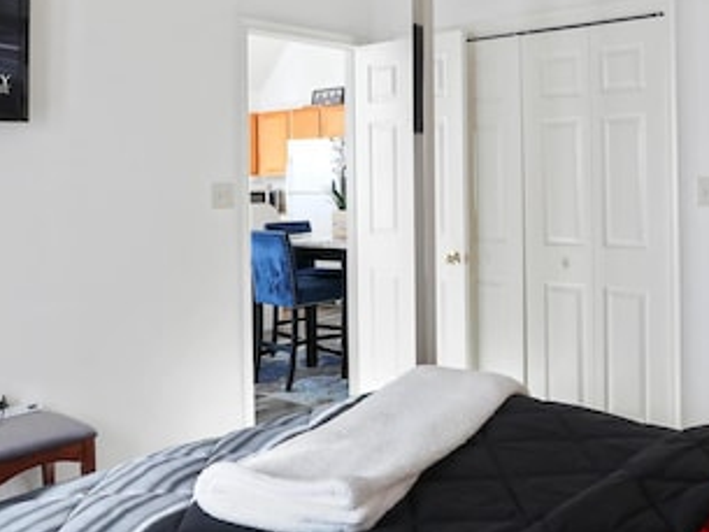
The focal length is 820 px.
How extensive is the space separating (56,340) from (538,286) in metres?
2.13

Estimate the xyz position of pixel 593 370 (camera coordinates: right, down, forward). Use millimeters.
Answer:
(1118, 480, 3774)

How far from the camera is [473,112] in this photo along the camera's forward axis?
4.12 m

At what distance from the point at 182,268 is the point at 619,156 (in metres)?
2.00

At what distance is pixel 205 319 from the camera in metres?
3.79

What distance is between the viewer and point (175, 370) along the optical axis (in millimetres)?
3703

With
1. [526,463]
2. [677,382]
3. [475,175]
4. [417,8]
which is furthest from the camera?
[475,175]

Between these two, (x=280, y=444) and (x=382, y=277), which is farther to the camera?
(x=382, y=277)

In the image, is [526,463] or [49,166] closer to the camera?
[526,463]

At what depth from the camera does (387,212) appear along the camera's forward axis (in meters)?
4.27

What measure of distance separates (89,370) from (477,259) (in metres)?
1.90

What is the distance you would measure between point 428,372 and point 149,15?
7.11ft

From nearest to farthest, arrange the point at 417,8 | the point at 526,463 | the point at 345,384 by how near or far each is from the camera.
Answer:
the point at 526,463, the point at 417,8, the point at 345,384

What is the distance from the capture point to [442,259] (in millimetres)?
4116

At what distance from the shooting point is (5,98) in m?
3.00

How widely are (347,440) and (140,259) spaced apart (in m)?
2.11

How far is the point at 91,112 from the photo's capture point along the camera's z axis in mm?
3314

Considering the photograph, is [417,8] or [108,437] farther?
[108,437]

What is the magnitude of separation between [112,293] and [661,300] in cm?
231

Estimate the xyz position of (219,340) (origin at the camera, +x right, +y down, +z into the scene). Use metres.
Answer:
(-0.60, 0.32, 3.85)

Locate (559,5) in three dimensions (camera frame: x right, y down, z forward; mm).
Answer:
(974, -1239, 3700)

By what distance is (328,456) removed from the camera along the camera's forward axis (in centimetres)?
158

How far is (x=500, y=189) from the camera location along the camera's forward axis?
404cm
